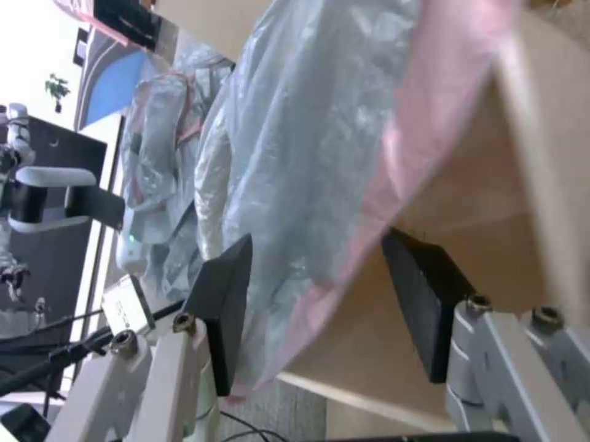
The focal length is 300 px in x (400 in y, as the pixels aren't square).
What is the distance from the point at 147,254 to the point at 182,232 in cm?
17.9

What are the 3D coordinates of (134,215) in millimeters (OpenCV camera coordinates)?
(-498, -17, 913)

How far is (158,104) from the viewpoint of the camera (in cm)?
85.8

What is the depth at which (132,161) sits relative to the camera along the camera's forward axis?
0.879 m

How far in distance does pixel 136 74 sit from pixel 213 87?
4507mm

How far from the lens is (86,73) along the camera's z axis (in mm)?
4733

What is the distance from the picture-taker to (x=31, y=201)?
162.7cm

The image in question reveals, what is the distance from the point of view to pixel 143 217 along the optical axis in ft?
3.020

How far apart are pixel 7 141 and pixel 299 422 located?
179.9 cm

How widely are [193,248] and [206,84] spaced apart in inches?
15.11

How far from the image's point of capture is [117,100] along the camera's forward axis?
4705 mm

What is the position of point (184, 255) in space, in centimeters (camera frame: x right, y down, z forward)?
(-30.6, 6.6, 81.3)

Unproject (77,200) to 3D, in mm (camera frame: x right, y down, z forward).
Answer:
(-1442, -110, 1950)

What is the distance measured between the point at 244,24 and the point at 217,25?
0.043 m

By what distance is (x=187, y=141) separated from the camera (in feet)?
2.825

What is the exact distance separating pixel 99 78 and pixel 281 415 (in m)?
5.468

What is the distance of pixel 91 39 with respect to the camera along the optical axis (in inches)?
182.26

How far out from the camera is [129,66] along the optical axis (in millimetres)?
4602
